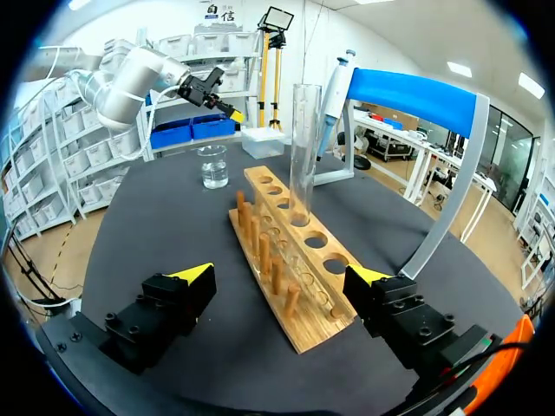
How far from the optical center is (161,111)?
1.608 meters

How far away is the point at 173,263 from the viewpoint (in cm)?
21.8

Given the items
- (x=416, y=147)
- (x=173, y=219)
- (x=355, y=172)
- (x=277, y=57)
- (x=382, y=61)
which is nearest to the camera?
(x=173, y=219)

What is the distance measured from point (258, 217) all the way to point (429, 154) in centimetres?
170.0

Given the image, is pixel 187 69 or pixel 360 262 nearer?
pixel 360 262

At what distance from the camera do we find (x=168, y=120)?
172.0 cm

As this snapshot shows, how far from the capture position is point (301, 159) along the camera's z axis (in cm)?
13.7

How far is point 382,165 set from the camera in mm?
2651

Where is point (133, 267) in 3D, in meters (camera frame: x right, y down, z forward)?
(-0.223, 0.098, 0.196)

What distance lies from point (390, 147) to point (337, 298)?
3.317 metres

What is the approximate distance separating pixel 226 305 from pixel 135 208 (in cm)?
31.3

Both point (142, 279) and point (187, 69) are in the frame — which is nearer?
point (142, 279)

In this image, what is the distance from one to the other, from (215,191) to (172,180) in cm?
15.3

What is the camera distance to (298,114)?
11.7cm

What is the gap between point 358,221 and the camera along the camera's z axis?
310 millimetres

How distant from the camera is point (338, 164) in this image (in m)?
0.527

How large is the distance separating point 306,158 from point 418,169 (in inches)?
70.84

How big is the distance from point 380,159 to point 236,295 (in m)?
3.405

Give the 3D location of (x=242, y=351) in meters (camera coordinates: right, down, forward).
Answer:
(-0.039, 0.149, 0.135)

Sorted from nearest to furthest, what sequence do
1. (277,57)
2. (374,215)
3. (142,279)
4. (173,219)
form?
(142,279) < (173,219) < (374,215) < (277,57)

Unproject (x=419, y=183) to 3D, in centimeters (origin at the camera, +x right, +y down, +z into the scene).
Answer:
(132.0, -18.4, 138.1)

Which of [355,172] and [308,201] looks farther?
[355,172]

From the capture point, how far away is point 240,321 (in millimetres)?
164
